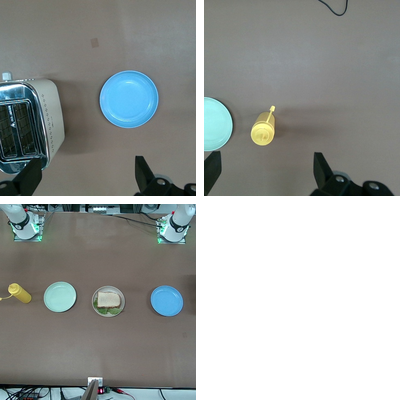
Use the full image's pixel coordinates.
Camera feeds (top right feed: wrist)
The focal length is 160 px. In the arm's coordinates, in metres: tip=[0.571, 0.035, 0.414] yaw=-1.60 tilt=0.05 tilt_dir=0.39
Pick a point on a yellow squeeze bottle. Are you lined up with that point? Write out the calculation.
Yellow squeeze bottle: pixel (263, 131)
Spot straight below the gripper: (277, 107)
Gap right in the image ~ -0.034 m
Gap up in the image ~ -0.044 m
Image right, in the arm's axes = (cos(yaw), sin(yaw)) = (cos(-1.60), sin(-1.60)) = (-0.029, -1.000)
Image up, in the arm's axes = (-sin(yaw), cos(yaw)) = (1.000, -0.029)
Move = gap right * image right + gap up * image up = -0.034 * (-0.029, -1.000) + (-0.044) * (1.000, -0.029) = (-0.043, 0.035) m
Target = tip + move = (0.571, 0.035) + (-0.043, 0.035) = (0.528, 0.070) m
Length of the move = sqrt((-0.043)**2 + 0.035**2) = 0.055 m
Lined up (within 0.02 m)? 0.055 >= 0.02, so no
